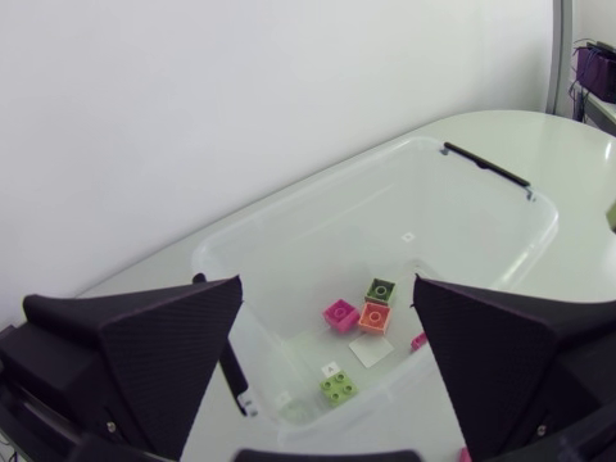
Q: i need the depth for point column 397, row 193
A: Maybe 32.4 centimeters.
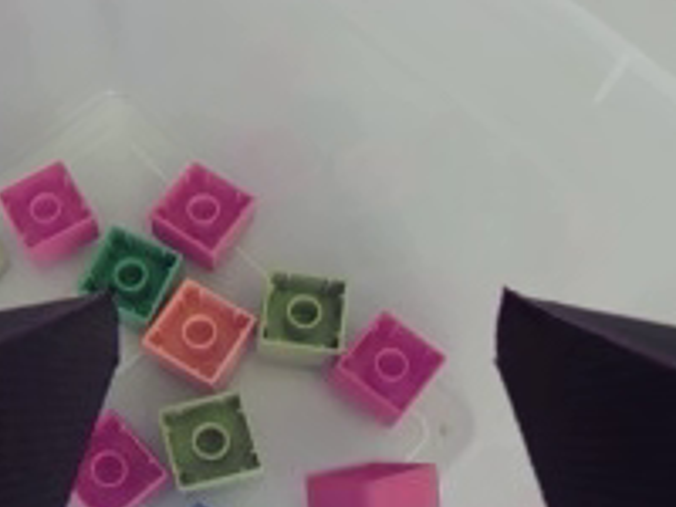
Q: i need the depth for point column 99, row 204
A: Maybe 32.7 centimeters.
